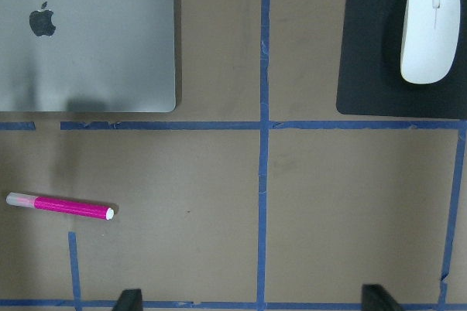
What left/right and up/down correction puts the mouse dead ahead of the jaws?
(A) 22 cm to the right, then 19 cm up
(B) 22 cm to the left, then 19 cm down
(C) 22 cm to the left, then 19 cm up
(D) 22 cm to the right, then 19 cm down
A
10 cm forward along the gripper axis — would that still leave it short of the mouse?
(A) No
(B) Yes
B
